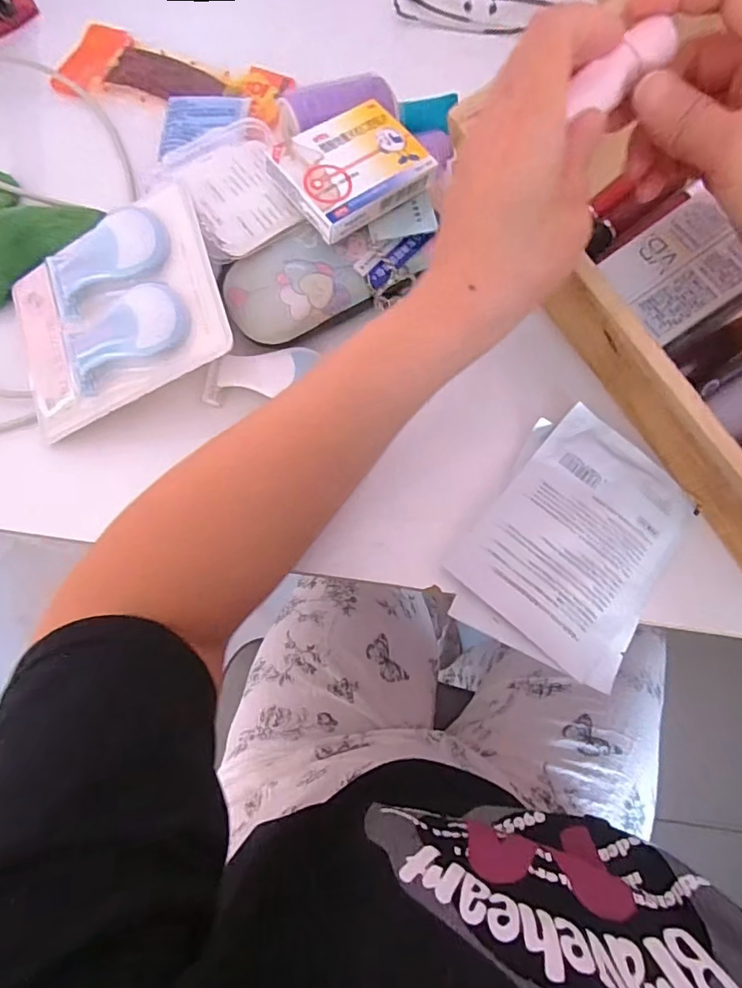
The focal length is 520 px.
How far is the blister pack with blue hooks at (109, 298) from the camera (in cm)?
28.8
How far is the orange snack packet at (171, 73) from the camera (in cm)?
38.8
